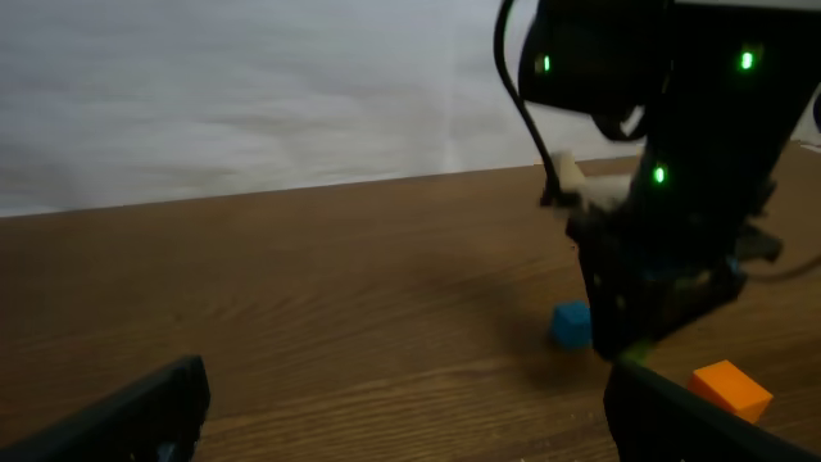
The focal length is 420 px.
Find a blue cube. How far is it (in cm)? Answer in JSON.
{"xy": [571, 333], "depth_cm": 34.4}
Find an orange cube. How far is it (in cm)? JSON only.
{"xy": [720, 384], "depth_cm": 23.7}
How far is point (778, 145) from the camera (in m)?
0.181
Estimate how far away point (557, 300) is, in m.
0.407
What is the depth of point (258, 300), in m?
0.403
